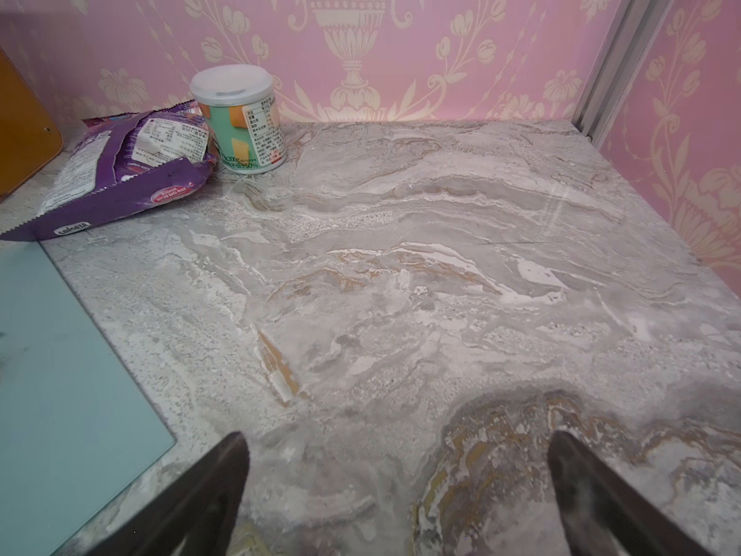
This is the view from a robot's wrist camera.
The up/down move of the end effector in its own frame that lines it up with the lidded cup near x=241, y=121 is 7.7 centimetres up.
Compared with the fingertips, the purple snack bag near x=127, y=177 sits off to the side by 20.6 centimetres left.
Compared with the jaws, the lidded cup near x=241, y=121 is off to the left.
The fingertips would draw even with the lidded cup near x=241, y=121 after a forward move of 23.1 centimetres.
